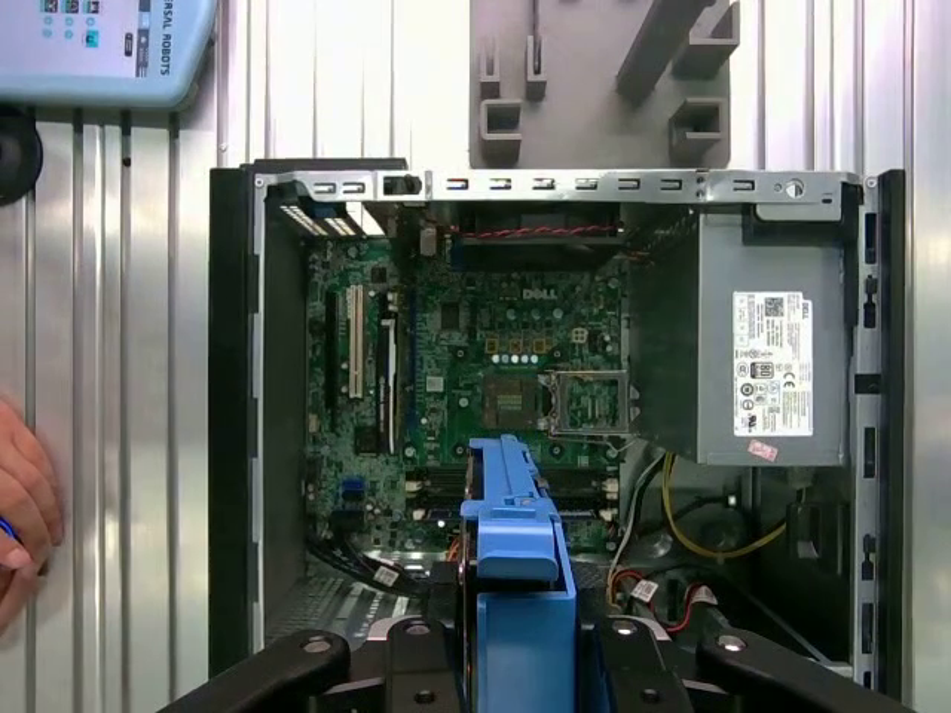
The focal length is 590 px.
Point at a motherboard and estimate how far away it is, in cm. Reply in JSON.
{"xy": [434, 355], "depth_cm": 45.8}
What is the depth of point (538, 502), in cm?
16.4
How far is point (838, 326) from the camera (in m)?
0.314
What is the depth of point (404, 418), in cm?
41.9
